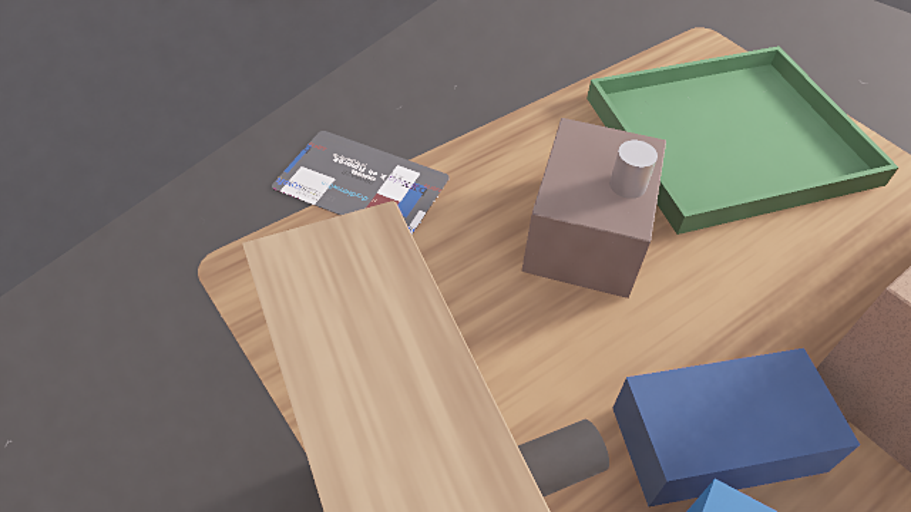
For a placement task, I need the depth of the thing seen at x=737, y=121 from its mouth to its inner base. About 12mm.
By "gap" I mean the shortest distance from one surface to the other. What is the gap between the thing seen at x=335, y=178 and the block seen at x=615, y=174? About 54mm.
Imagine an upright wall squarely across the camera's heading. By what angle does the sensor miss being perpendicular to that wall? About 39 degrees.
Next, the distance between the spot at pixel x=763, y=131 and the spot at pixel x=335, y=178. About 261mm.
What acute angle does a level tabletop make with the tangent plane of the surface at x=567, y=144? About 0 degrees.
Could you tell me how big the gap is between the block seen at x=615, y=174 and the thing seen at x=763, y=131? About 4mm.
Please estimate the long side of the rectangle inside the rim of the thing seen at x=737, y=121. About 131mm.
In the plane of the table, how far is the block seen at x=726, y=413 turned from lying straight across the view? About 11 degrees.
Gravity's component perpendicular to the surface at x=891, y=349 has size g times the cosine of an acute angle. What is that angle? About 90 degrees.
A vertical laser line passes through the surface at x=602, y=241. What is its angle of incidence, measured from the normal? About 90 degrees.
